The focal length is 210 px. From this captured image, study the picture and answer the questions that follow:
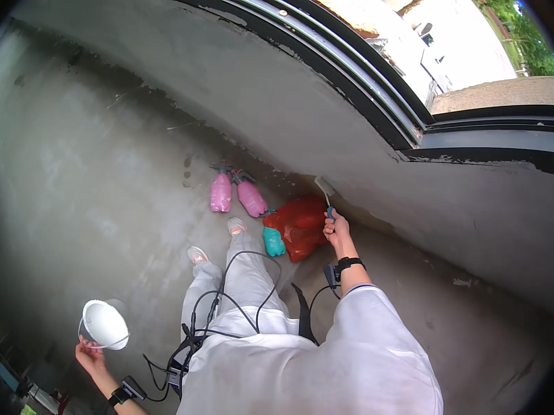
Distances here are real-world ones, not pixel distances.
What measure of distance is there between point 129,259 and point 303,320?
141.2cm

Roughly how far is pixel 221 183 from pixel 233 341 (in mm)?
958

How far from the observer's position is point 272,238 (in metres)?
1.315

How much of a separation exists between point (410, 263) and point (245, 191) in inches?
37.88

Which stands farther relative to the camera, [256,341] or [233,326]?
[233,326]

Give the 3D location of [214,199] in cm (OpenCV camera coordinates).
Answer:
(-35.9, -4.6, 119.5)

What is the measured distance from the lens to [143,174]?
3.939 feet

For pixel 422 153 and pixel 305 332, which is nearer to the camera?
pixel 422 153

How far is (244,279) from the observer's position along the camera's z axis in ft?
2.147

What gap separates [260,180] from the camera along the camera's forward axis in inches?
53.29

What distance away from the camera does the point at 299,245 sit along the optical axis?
137.2cm

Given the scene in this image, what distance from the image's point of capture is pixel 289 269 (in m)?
1.503

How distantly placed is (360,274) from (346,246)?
0.099m

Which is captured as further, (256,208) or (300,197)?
(300,197)

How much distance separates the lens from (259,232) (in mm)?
1359

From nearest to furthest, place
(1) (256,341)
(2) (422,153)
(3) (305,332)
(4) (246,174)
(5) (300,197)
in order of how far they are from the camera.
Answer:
(2) (422,153), (1) (256,341), (3) (305,332), (4) (246,174), (5) (300,197)

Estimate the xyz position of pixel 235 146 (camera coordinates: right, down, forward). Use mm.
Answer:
(-261, -387, 1290)

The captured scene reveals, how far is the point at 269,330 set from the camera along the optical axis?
17.34 inches

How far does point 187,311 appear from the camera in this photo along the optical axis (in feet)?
2.701

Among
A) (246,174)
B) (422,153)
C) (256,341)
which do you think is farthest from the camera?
(246,174)

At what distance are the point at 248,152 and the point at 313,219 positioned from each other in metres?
0.598

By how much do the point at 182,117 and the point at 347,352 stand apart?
1.450 meters

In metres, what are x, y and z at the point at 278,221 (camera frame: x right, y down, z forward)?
(0.008, 0.091, 1.358)
